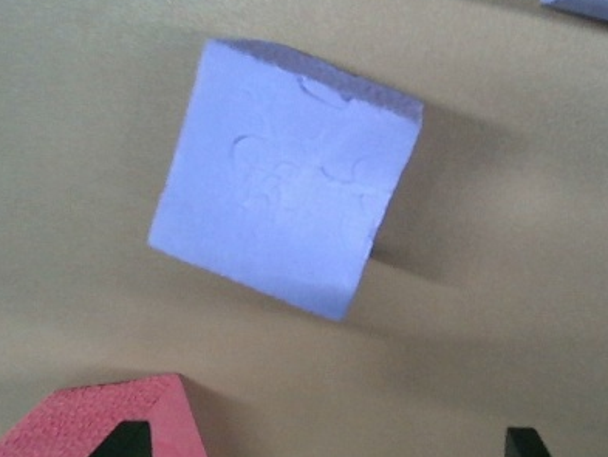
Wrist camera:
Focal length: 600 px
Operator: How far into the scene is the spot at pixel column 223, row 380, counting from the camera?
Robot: ~9.9 inches
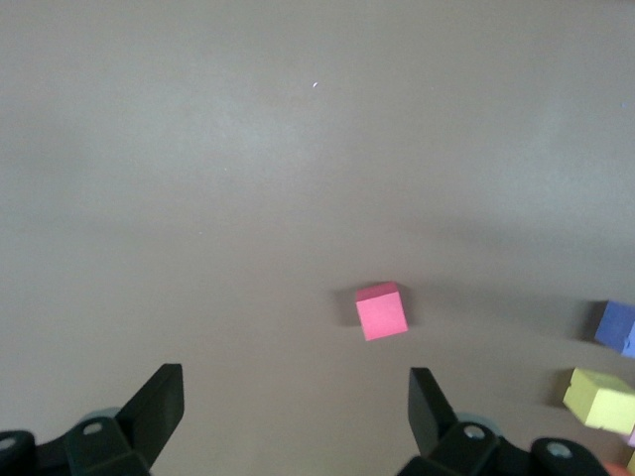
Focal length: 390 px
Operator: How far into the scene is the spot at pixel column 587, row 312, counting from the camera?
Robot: ~22.6 inches
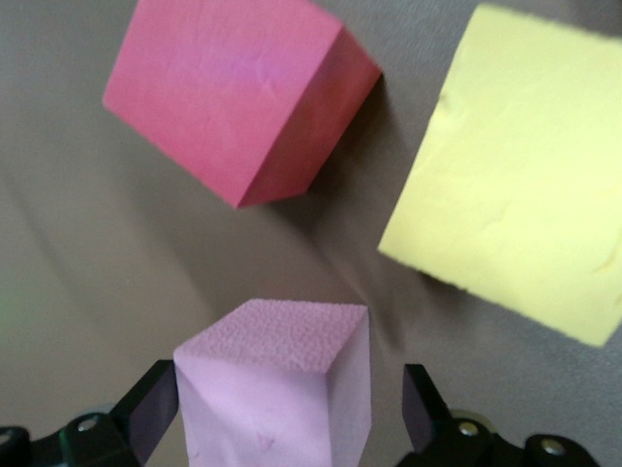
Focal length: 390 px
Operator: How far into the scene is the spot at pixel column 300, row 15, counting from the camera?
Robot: ~3.9 inches
